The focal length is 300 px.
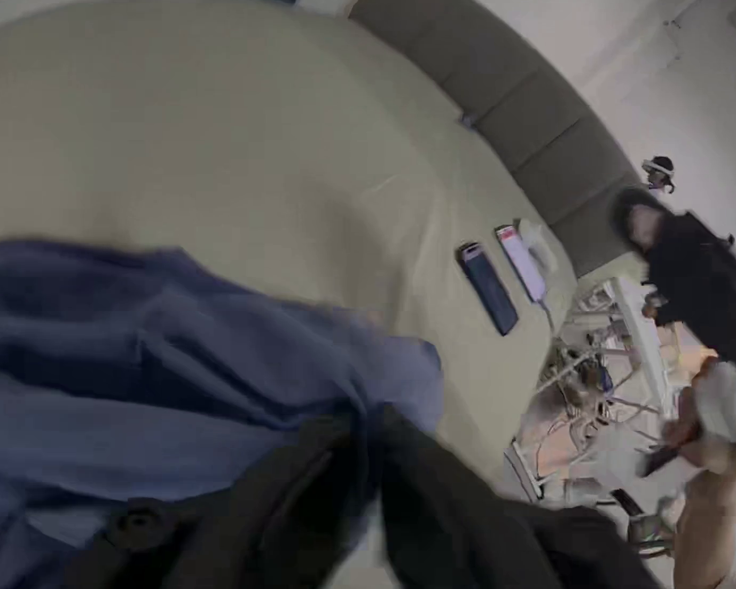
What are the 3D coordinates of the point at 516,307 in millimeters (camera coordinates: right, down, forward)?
(254, 24, 478)

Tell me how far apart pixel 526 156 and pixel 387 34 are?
1.798 feet

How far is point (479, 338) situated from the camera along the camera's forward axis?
388mm

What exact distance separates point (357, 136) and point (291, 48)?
255 mm

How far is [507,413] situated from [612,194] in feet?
1.848

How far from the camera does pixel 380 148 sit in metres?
0.419

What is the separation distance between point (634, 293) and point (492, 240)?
56.0 centimetres

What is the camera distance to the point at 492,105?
610 mm

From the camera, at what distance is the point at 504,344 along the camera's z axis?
420mm

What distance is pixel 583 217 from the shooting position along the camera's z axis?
58.8cm

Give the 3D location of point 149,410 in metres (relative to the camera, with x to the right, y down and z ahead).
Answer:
(-0.138, 0.076, 0.152)

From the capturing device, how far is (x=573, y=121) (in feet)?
1.691

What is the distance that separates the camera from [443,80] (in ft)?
2.135

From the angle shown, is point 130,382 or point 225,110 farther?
point 225,110

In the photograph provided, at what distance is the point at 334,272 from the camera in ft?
0.947

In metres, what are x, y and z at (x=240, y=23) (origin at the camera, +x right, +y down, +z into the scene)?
(-0.242, -0.506, 0.382)

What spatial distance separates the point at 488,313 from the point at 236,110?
43.4 centimetres

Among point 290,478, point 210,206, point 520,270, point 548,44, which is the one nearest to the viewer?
point 290,478

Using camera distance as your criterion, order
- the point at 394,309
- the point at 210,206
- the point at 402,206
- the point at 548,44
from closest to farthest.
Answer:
1. the point at 210,206
2. the point at 394,309
3. the point at 402,206
4. the point at 548,44

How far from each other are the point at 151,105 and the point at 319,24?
56.5 centimetres

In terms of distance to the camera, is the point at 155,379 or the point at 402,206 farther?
the point at 402,206

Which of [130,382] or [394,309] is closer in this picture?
[130,382]

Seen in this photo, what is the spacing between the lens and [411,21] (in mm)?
618
